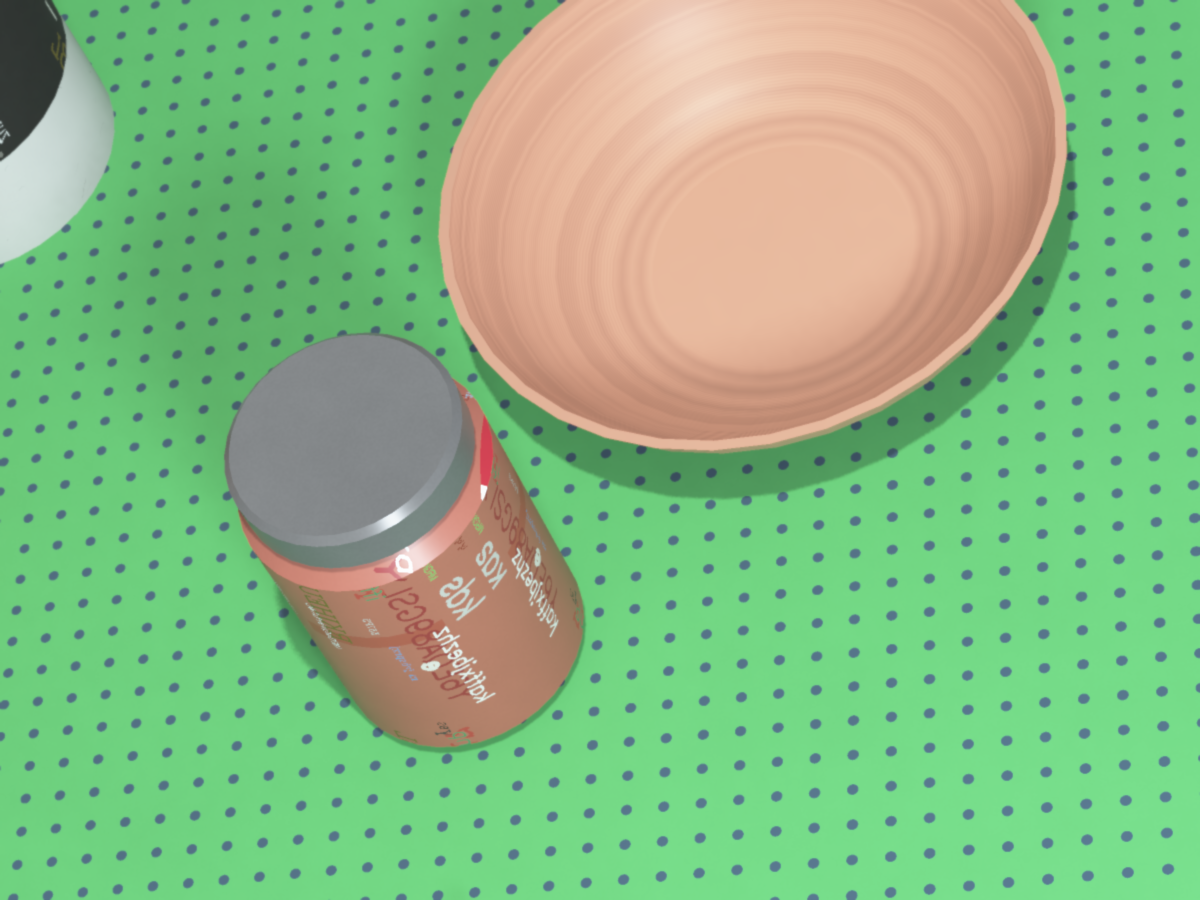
Estimate the true distance between the point at (20,74) and the bowl near (748,208).
=> 0.22 meters or so.
How far is the jar near (403,539) from where the picture was taken?
=> Estimated at 1.07 meters.
From the camera, how far is the bowl near (748,208)?
=> The depth is 1.22 meters.
Is it more than 0.5 meters from the camera to the point at (751,111)? (yes/no)
=> Yes
How far does the camera sit from the point at (520,789)?
=> Estimated at 1.14 meters.
From the camera, how far is the point at (20,74)?
=> The camera is 1.25 meters from the point at (20,74).
